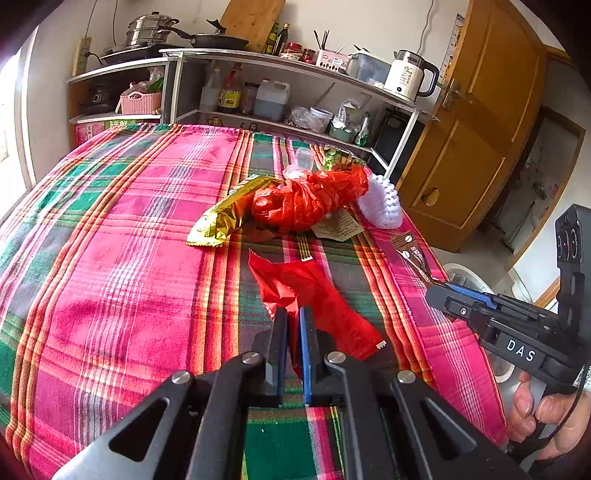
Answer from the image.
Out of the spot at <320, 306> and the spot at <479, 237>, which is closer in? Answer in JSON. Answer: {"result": "spot at <320, 306>"}
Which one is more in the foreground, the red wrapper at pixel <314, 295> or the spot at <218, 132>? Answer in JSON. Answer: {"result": "red wrapper at pixel <314, 295>"}
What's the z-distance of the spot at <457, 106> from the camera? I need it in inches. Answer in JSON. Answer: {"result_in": 27.3}
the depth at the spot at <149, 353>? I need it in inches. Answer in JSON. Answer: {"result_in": 4.1}
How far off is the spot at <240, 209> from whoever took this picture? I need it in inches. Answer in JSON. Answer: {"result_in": 7.5}
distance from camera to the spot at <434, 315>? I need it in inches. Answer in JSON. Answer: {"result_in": 7.3}
